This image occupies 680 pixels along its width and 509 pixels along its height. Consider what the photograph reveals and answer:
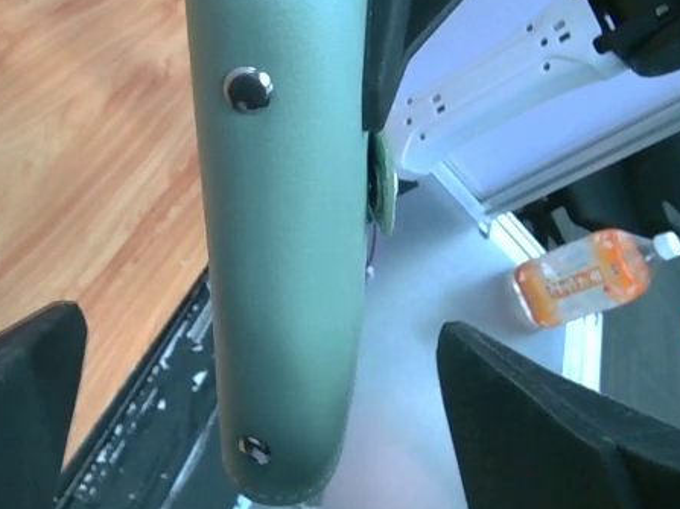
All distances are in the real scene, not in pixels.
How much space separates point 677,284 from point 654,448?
442.4 cm

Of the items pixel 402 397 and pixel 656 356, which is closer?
pixel 402 397

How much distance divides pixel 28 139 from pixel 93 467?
0.868ft

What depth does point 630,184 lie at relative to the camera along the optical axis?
2675mm

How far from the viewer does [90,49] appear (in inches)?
23.13

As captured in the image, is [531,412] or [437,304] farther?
[437,304]

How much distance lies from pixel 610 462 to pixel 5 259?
471 mm

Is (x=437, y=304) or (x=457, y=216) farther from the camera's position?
(x=457, y=216)

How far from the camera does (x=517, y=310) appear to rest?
948 mm

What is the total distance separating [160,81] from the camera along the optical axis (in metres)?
0.634

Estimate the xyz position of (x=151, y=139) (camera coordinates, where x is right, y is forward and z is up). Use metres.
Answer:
(-0.177, 0.597, 0.108)

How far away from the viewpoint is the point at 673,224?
227.7 cm

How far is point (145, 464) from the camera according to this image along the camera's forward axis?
0.479 m

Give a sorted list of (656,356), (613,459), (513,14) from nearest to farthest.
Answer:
(613,459)
(513,14)
(656,356)

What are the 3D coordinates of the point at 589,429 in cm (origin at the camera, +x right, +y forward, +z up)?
(3.1, 8.7, -2.2)

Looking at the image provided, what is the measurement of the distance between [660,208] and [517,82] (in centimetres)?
198.4

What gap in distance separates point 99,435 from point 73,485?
0.039 metres

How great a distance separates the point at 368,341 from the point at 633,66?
1.202 feet

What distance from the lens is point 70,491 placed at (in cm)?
43.5

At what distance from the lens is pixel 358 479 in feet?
2.049

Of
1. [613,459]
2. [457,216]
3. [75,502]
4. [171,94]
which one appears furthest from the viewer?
[457,216]

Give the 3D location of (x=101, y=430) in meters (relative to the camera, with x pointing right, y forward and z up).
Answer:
(-0.175, 0.465, -0.129)

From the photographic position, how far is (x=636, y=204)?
260.2cm
